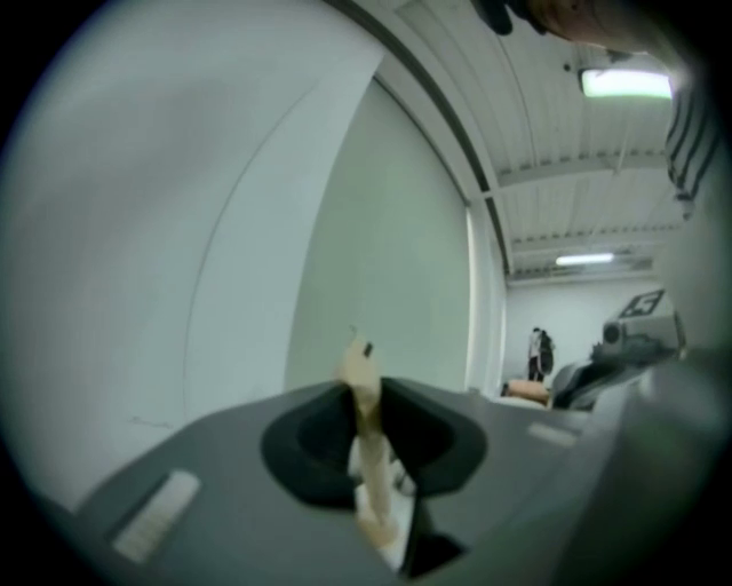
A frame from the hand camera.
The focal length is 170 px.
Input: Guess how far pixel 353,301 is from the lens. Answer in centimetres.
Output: 43.4 centimeters.
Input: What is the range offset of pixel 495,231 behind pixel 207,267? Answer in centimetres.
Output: 218.2 centimeters.
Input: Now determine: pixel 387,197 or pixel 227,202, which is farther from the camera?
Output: Pixel 387,197.
